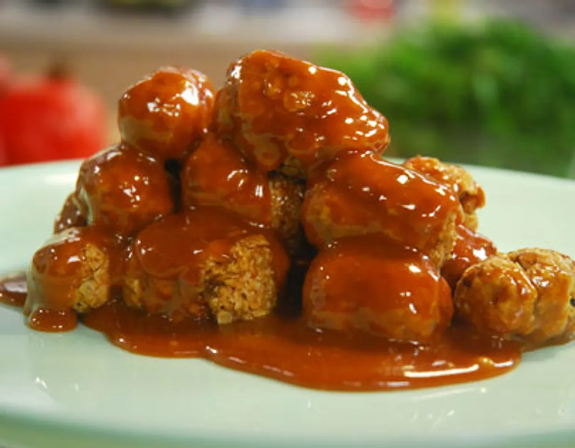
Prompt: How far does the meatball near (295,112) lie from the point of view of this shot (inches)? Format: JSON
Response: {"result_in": 15.4}

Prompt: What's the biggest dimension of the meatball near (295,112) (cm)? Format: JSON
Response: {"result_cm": 4.8}

